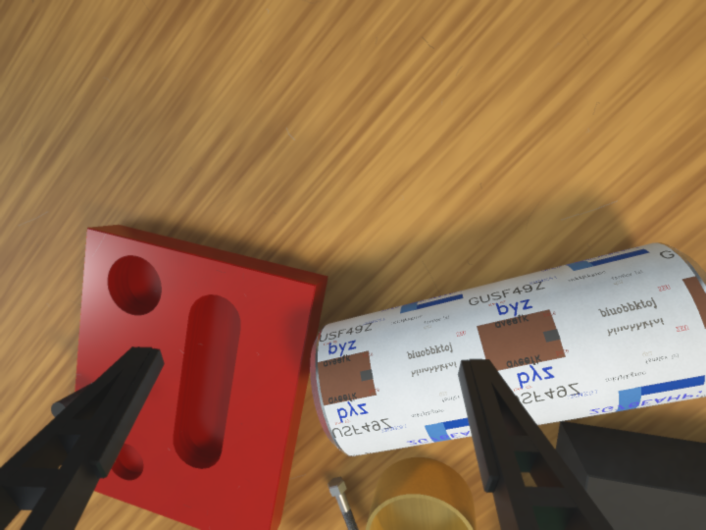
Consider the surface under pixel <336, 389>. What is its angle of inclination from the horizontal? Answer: 20 deg
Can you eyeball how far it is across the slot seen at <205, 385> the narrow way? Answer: 2.6 centimetres
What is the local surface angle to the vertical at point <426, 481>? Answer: 0 deg
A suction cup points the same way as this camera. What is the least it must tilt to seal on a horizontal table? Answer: 15 deg
